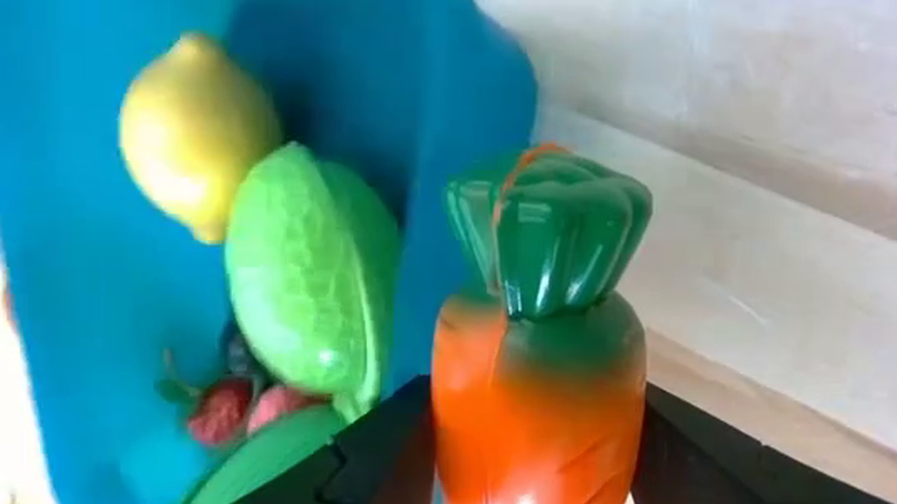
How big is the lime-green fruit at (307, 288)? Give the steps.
Real size ~ 6.1 cm
Opposite edges: (297, 387), (322, 163)
Size in the image = sqrt((322 - 297)**2 + (387 - 163)**2) = 225 px
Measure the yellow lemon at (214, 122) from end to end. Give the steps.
Real size ~ 4.4 cm
Opposite edges: (144, 193), (255, 82)
Size in the image = sqrt((255 - 144)**2 + (193 - 82)**2) = 157 px
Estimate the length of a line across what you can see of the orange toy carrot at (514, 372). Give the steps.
Real size ~ 3.4 cm
Opposite edges: (432, 369), (644, 377)
Size in the image = sqrt((644 - 432)**2 + (377 - 369)**2) = 212 px
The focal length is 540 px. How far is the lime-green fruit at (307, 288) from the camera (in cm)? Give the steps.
Distance from the camera = focal length * real size / size in the image = 540 * 6.1 / 225 = 14.6 cm
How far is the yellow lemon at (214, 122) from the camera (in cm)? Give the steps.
Distance from the camera = focal length * real size / size in the image = 540 * 4.4 / 157 = 15.1 cm
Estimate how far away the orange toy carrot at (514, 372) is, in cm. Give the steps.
Distance from the camera = focal length * real size / size in the image = 540 * 3.4 / 212 = 8.7 cm
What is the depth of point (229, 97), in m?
0.15
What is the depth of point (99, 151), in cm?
19.9
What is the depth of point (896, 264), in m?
0.12
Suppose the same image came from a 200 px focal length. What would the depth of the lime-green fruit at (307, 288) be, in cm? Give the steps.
Distance from the camera = focal length * real size / size in the image = 200 * 6.1 / 225 = 5.4 cm
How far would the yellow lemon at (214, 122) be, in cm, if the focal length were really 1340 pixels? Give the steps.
Distance from the camera = focal length * real size / size in the image = 1340 * 4.4 / 157 = 37.6 cm
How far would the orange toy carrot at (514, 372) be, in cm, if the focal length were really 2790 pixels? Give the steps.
Distance from the camera = focal length * real size / size in the image = 2790 * 3.4 / 212 = 44.7 cm
